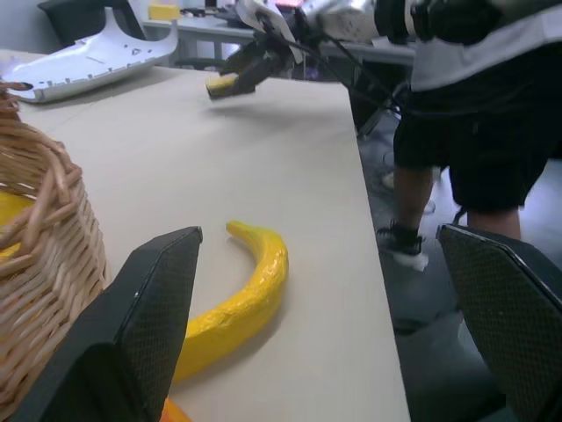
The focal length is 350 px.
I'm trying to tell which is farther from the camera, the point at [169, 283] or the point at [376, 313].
The point at [376, 313]
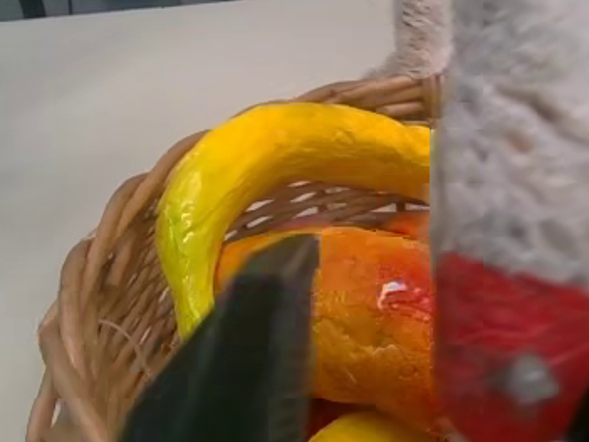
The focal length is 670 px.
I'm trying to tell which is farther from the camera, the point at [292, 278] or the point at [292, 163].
The point at [292, 163]
